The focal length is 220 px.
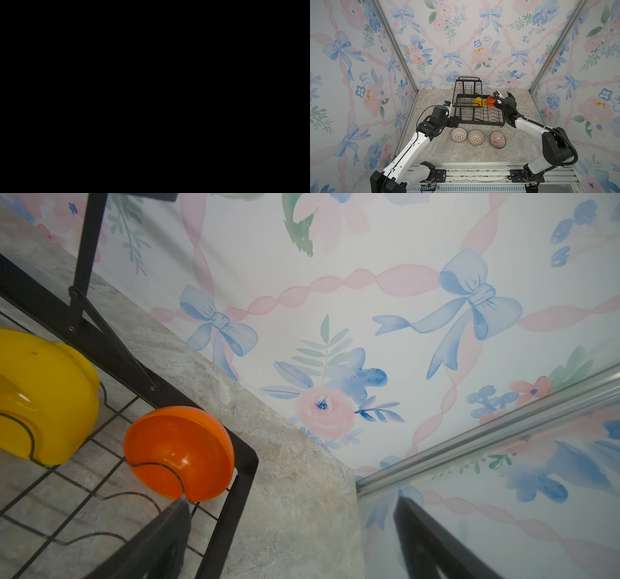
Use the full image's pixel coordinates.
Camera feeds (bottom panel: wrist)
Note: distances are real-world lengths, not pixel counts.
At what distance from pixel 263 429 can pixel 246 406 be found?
0.053 m

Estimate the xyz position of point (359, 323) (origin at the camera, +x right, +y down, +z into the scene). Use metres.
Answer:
(0.109, -0.098, 0.359)

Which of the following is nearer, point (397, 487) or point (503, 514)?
point (503, 514)

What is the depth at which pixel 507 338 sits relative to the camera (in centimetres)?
34.3

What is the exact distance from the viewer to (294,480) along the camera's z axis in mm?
408

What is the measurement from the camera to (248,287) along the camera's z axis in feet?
1.139

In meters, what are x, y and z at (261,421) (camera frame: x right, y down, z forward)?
(-0.063, 0.065, 0.430)

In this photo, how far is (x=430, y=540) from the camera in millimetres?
72

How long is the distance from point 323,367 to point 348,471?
0.281m

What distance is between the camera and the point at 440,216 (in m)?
0.275

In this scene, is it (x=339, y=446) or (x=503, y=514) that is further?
(x=339, y=446)

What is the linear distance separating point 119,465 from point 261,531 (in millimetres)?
200

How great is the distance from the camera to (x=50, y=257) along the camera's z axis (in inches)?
12.33

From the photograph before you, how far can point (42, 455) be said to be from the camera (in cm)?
16.3

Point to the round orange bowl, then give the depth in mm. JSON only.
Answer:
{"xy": [178, 448], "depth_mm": 240}

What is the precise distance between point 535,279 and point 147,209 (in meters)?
0.546

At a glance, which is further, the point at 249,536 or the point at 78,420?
the point at 249,536

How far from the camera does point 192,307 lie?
1.229ft
